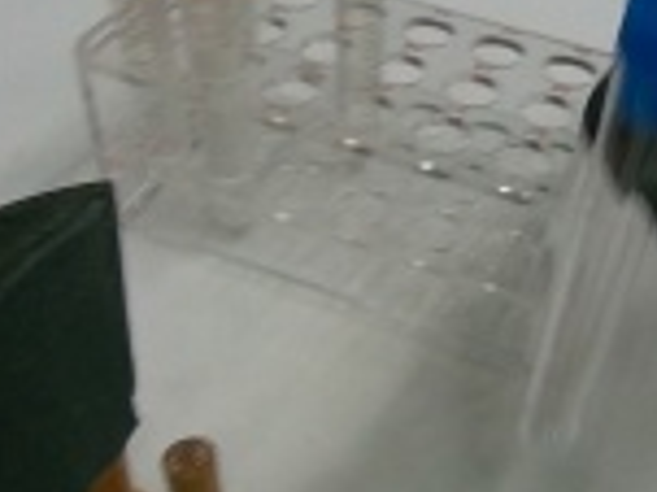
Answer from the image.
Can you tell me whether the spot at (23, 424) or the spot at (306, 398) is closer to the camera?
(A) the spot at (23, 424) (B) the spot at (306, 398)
A
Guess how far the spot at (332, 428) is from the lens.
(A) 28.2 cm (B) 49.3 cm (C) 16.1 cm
A
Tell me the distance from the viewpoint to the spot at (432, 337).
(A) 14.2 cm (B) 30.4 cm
B
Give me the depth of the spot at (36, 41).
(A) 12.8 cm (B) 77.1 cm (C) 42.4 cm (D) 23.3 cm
C
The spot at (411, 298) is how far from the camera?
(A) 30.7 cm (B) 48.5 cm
A
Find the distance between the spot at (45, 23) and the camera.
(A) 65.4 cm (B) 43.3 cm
B
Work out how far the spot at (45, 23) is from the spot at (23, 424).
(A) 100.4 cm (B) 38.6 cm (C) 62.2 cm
B
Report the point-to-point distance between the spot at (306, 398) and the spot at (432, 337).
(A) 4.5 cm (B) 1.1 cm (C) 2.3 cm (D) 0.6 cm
A
